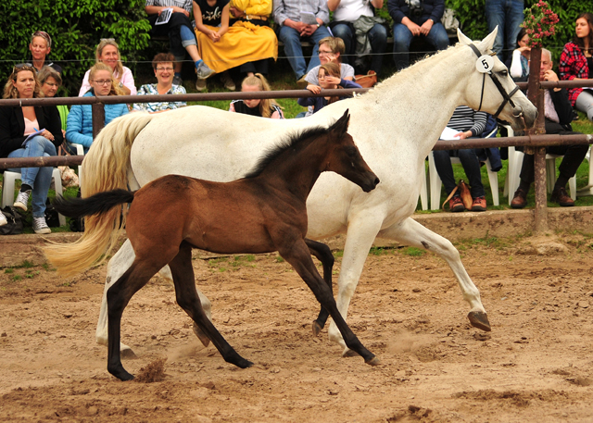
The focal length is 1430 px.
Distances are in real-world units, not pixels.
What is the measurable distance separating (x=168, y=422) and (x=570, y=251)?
829 centimetres

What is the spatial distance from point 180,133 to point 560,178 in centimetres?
703

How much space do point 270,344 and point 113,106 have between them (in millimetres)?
5455

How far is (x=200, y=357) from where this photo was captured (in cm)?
933

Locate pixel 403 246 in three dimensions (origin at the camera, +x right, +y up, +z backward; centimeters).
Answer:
(110, -36, -1473)

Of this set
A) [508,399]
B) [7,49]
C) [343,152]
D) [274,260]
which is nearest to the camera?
[508,399]

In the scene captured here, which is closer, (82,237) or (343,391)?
(343,391)

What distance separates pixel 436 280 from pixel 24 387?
5.74 metres

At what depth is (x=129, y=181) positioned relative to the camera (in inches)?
404

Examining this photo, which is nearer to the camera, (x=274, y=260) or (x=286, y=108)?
(x=274, y=260)

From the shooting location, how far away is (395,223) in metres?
10.0

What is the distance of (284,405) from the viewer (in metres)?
7.13

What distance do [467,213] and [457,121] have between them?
125 cm

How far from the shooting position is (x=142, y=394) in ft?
24.2

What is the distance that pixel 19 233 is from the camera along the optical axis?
1388cm

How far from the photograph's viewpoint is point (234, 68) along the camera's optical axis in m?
21.2

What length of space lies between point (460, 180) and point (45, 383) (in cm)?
884

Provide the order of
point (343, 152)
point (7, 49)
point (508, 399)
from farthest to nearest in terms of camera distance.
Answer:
1. point (7, 49)
2. point (343, 152)
3. point (508, 399)

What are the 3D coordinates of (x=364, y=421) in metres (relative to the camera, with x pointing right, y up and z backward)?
(0.32, -0.98, -6.67)

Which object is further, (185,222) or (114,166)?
(114,166)

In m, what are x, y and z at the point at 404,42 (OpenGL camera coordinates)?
(1.48, 2.32, -19.62)

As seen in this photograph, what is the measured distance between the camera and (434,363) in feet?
28.5

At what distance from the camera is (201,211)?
26.4 feet
